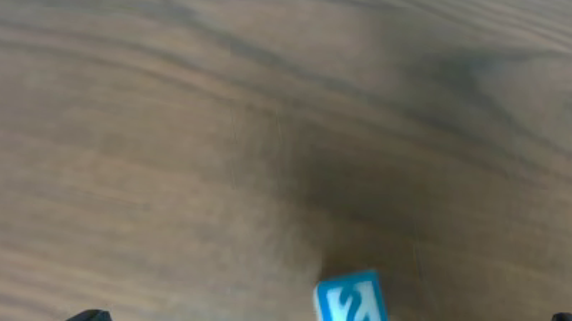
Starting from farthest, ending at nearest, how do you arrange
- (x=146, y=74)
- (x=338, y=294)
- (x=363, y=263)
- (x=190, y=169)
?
(x=146, y=74) → (x=190, y=169) → (x=363, y=263) → (x=338, y=294)

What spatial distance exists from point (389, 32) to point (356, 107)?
0.060 meters

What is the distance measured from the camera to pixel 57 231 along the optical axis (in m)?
0.262

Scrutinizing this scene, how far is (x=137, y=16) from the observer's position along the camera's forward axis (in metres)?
0.306

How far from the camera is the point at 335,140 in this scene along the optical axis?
275 millimetres

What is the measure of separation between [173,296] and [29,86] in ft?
0.509

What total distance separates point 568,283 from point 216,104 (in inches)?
8.98

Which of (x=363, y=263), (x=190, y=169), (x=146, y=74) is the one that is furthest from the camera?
(x=146, y=74)

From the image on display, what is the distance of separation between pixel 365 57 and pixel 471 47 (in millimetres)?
71

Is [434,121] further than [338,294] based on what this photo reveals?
Yes

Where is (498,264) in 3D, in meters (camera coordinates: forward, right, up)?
(0.250, 0.119, -0.059)

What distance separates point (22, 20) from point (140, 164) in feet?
0.415

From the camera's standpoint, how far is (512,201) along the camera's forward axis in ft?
0.857

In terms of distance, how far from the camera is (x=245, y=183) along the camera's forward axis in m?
0.268

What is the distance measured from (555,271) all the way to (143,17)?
0.293 m

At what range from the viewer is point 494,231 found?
0.839 feet

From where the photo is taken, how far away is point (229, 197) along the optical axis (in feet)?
0.871

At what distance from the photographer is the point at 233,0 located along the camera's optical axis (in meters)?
0.309

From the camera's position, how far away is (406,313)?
242mm

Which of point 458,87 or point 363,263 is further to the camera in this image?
point 458,87

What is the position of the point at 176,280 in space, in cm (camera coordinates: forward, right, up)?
(25.1, -5.8, -6.4)

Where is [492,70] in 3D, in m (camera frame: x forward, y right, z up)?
(0.290, 0.134, 0.058)

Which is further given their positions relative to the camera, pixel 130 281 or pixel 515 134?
pixel 515 134
